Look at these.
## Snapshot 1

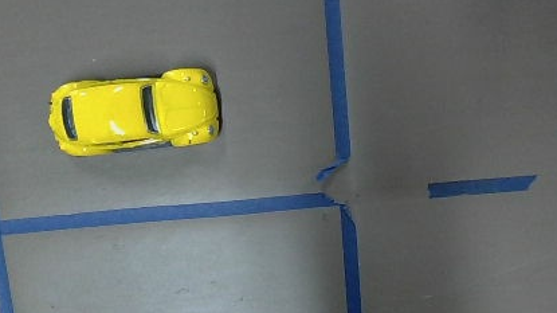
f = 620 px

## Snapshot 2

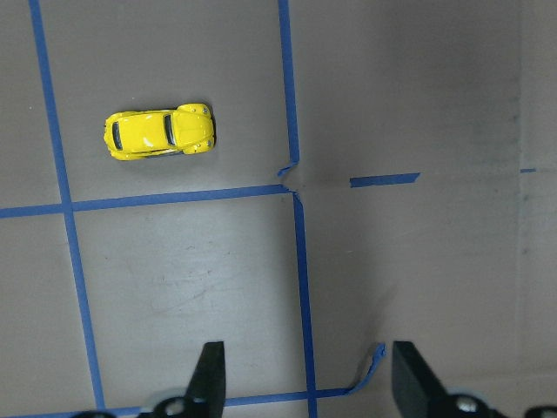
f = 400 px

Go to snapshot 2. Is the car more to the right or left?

Left.

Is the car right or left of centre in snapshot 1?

Left.

